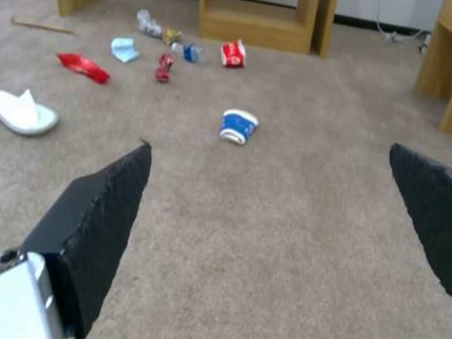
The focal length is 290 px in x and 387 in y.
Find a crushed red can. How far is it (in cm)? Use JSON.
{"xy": [234, 50], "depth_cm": 129.5}
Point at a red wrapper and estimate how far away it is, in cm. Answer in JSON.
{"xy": [76, 62], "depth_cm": 105.5}
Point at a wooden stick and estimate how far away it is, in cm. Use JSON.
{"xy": [15, 21], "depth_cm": 128.8}
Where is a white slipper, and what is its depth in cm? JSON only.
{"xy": [23, 115], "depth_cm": 79.4}
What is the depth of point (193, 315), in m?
0.518
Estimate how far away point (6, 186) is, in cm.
65.9
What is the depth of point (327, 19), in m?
1.460
